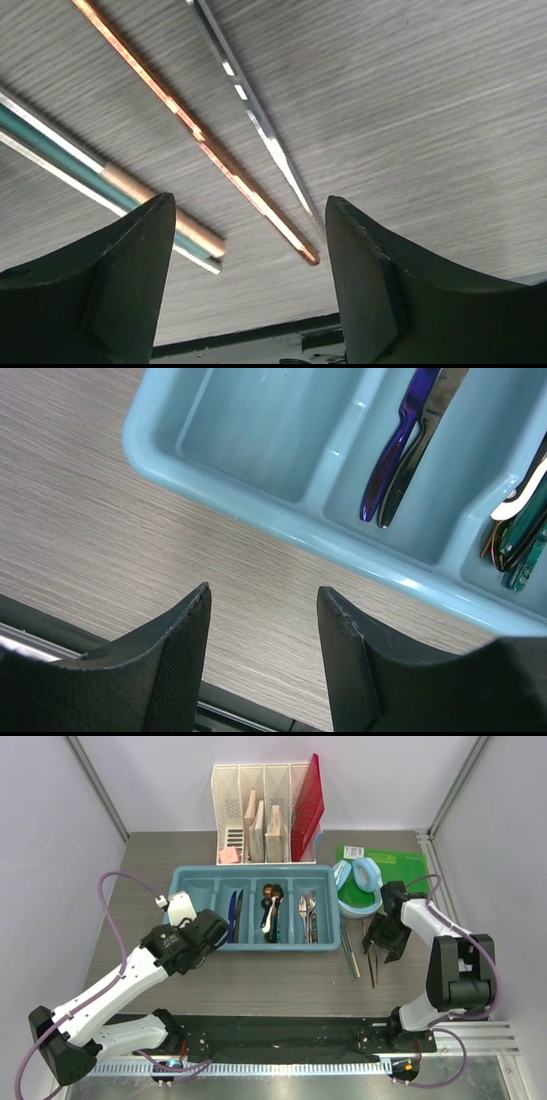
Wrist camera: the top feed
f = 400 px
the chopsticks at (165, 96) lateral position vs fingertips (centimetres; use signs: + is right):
-3.0
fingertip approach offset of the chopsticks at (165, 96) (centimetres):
2.8
